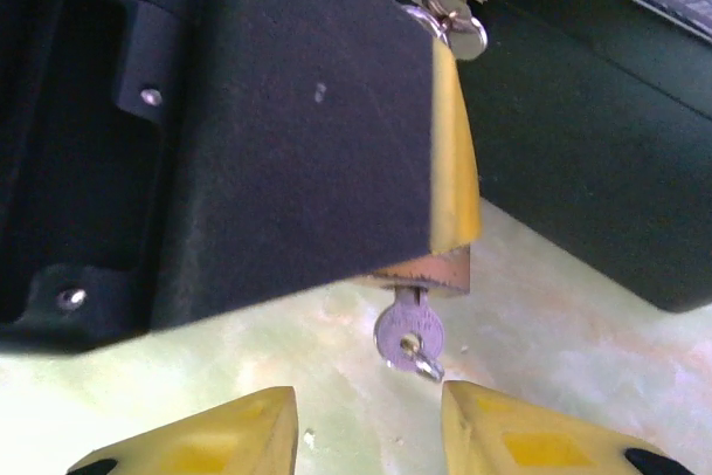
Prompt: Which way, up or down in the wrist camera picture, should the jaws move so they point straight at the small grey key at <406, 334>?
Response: up

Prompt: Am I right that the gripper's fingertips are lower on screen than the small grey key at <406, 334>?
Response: yes

